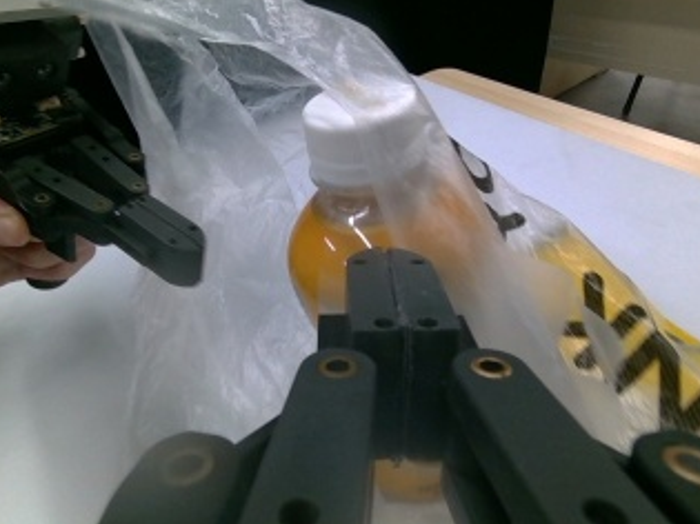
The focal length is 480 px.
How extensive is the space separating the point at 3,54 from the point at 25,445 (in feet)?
0.685

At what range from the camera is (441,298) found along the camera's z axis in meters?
0.089

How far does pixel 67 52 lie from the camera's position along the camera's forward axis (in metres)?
0.206

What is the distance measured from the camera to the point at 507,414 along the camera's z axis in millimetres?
61

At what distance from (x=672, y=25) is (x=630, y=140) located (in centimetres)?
123.3

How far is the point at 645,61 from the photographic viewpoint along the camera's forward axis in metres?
1.415

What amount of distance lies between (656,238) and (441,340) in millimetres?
284

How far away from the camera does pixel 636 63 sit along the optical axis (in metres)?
1.438

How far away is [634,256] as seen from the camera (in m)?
0.294

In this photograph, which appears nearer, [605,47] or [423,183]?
[423,183]

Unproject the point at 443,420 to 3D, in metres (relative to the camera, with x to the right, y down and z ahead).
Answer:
(0.015, 0.026, 0.079)

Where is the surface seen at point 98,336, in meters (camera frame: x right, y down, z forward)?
(-0.172, 0.051, 0.328)

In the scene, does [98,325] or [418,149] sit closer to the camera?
[418,149]

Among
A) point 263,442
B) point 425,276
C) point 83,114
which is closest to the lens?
point 263,442

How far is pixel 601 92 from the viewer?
6.075ft

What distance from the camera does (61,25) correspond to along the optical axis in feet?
0.653

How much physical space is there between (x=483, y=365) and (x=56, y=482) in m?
0.265
